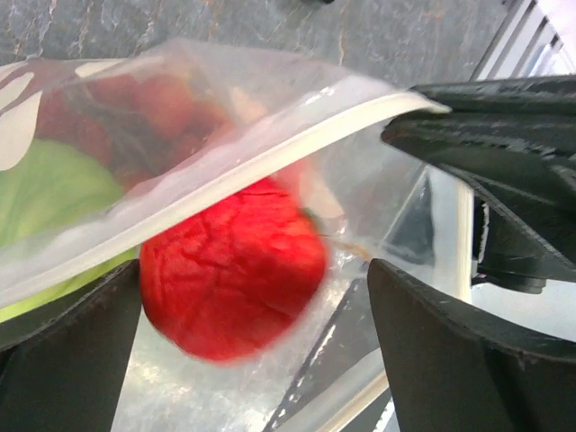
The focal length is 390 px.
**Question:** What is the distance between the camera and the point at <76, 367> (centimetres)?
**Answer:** Roughly 8.9 centimetres.

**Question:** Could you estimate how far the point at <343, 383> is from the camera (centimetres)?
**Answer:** 38.3 centimetres from the camera.

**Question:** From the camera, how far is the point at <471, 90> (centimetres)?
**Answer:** Estimated at 9.1 centimetres.

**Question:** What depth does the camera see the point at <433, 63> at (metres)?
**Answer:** Around 0.420 metres.

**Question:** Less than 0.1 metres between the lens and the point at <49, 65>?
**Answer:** no

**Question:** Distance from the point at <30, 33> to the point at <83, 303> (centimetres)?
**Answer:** 24.2 centimetres or so.

